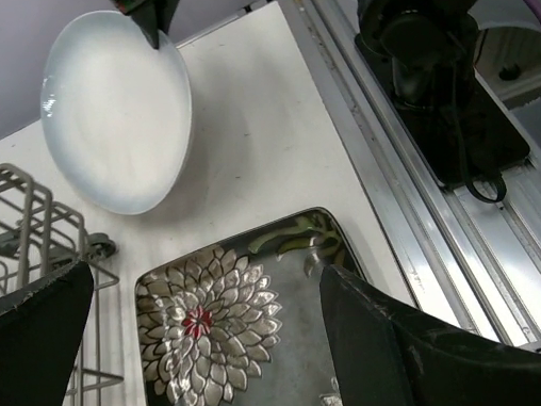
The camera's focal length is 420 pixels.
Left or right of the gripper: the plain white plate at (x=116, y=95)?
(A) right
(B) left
(B) left
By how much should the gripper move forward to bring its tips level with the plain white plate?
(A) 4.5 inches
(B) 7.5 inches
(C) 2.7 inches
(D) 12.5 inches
(D) 12.5 inches
